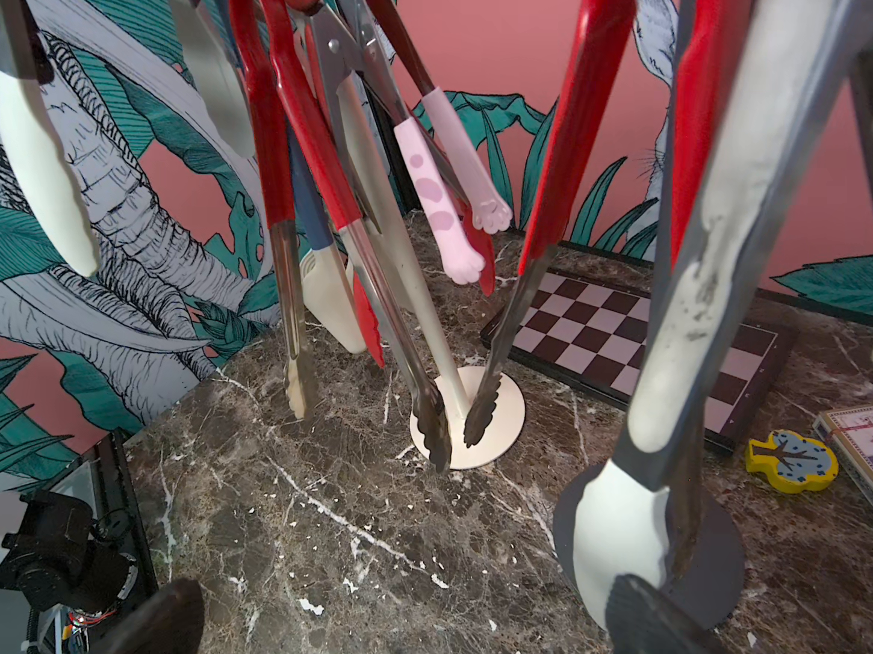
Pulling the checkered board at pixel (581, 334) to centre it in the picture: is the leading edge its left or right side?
left
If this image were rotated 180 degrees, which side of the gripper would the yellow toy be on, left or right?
left
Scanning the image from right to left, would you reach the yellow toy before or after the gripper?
before
